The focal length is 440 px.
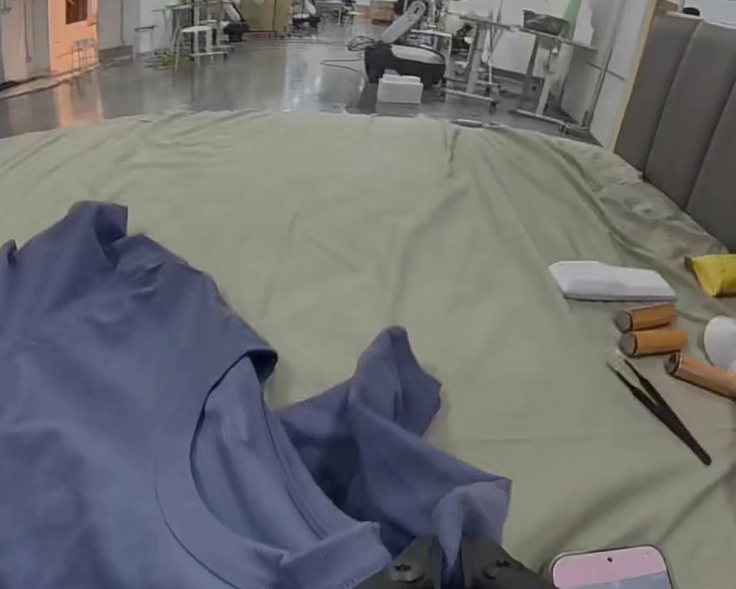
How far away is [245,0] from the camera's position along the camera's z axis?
582.3 centimetres

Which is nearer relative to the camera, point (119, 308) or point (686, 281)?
point (119, 308)

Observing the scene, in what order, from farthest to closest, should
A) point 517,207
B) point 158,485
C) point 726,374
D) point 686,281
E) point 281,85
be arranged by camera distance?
point 281,85
point 517,207
point 686,281
point 726,374
point 158,485

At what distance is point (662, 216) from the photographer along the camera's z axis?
1.865 ft

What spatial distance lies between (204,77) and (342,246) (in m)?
4.442

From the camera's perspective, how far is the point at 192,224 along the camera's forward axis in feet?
1.511

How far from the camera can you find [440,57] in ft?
11.313

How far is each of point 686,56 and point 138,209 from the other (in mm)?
880

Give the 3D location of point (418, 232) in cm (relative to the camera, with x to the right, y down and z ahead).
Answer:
(5.3, -6.7, 46.5)

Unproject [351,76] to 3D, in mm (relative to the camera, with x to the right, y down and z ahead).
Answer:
(-230, -2090, 3961)

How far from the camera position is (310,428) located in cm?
23.8

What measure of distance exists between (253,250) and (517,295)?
0.830 ft

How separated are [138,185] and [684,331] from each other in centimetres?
68.0

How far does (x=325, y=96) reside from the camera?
3296 mm

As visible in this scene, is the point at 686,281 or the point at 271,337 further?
the point at 686,281

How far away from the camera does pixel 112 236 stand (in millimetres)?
389

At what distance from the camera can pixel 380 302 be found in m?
0.364

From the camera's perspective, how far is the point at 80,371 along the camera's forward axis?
0.871 ft

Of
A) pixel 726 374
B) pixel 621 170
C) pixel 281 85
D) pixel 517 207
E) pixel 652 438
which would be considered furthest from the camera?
pixel 281 85

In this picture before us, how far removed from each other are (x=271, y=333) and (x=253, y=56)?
5581mm

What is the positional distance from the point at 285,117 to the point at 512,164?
1.431 feet

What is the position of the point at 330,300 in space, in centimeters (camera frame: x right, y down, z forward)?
(-3.1, 0.4, 36.3)

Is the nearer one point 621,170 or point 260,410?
point 260,410
